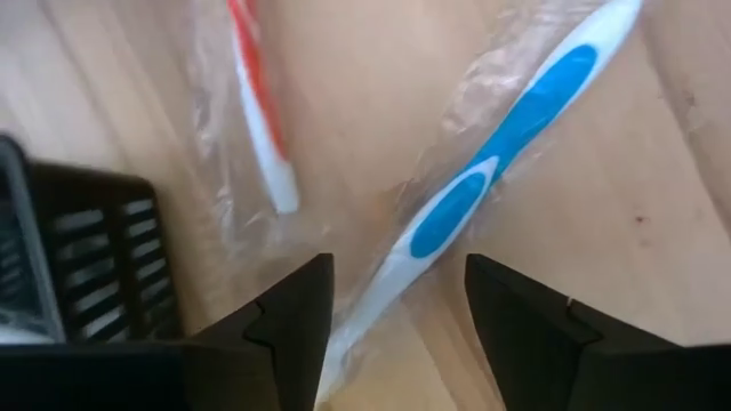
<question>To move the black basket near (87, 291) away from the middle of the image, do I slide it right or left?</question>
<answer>Left</answer>
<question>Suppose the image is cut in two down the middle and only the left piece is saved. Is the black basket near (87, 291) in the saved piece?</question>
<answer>Yes</answer>
